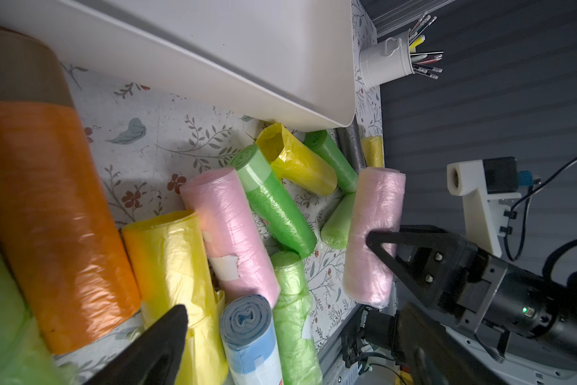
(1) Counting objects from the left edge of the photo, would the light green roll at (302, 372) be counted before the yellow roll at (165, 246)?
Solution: no
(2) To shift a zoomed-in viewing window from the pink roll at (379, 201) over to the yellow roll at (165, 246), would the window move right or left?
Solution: left
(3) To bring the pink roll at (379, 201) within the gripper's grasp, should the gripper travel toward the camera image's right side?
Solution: yes
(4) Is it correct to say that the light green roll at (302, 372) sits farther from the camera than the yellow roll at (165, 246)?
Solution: yes
